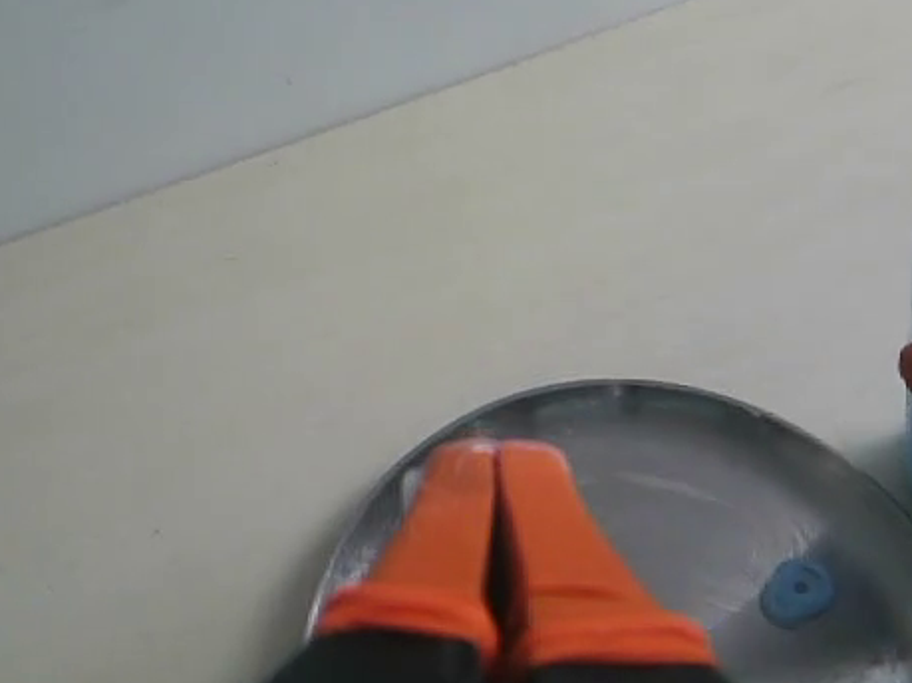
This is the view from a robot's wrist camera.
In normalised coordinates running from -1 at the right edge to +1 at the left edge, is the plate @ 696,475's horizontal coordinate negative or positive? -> negative
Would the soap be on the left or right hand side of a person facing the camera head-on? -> left
